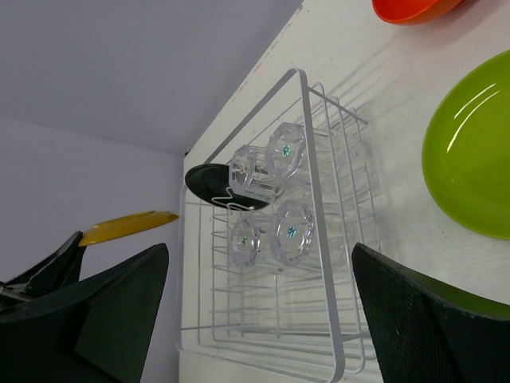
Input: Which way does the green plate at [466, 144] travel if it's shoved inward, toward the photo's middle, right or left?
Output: left
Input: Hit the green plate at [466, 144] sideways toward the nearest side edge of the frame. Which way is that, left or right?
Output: right
